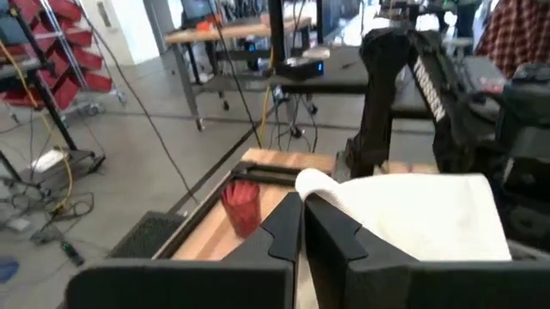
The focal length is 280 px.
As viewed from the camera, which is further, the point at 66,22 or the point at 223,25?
the point at 66,22

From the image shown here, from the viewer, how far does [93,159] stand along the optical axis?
9.275 feet

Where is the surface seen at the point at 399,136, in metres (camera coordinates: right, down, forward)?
(1.125, -0.188, 2.558)

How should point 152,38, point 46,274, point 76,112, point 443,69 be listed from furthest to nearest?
point 152,38
point 76,112
point 46,274
point 443,69

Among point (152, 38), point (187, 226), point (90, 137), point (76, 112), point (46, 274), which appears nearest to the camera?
point (187, 226)

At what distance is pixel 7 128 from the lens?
3712 millimetres

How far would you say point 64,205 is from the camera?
7.477 ft

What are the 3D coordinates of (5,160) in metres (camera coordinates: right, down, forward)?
(-2.355, 0.032, 2.390)

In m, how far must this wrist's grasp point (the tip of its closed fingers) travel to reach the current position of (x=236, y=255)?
0.052

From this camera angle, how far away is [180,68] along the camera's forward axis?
301.4cm

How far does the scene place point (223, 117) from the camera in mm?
3505

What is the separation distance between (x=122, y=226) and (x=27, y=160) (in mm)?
1738

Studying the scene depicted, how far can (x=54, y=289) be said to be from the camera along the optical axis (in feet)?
5.194

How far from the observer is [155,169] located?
2.613 m

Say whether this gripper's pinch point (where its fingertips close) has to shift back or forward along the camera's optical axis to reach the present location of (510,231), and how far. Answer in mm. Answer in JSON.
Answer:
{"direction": "forward", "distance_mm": 111}

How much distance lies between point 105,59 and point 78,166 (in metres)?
2.728

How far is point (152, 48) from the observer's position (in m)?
5.645

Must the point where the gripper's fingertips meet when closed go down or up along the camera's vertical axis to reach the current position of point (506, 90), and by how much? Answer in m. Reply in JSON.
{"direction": "up", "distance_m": 0.084}

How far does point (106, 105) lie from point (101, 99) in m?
0.261

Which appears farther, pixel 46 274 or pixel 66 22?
pixel 66 22

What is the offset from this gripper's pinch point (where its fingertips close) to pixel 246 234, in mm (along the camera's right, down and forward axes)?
(-82, 160, 534)

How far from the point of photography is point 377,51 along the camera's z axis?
0.465 metres

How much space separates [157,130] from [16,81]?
1385mm

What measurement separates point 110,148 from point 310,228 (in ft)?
11.723

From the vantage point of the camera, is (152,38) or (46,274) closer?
(46,274)

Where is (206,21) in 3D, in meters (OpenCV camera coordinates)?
(-0.768, -1.487, 3.017)

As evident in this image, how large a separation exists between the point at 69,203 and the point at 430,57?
9.074 ft
